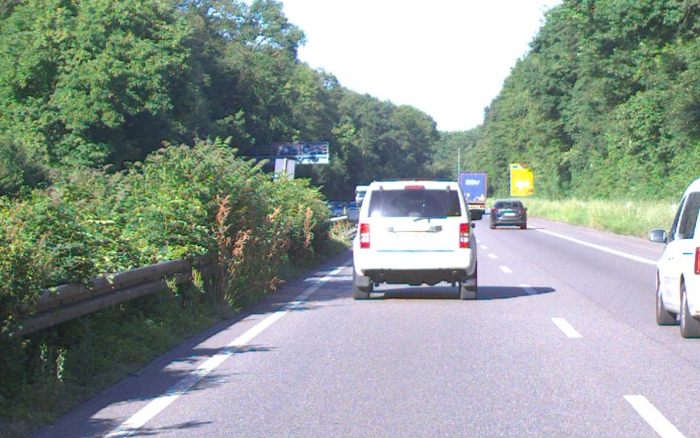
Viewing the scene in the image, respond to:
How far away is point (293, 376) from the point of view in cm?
2024

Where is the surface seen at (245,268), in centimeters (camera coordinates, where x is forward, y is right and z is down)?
(3205, -135, 63)

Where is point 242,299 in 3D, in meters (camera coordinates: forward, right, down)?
(31.92, -1.40, 1.03)

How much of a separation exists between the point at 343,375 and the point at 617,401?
2987 millimetres

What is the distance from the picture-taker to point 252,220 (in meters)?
34.4

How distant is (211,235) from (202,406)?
41.9 feet

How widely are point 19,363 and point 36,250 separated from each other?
79cm

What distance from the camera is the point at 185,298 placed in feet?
87.3

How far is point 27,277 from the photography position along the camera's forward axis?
55.6 ft

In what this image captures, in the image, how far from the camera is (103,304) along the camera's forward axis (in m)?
21.7

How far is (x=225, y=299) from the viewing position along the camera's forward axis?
1235 inches

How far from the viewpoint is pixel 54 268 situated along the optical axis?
57.4 feet

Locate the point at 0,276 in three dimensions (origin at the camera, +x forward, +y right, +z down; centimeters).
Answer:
(1665, -235, 38)

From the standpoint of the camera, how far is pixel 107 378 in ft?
63.4

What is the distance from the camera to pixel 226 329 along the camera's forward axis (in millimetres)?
26804
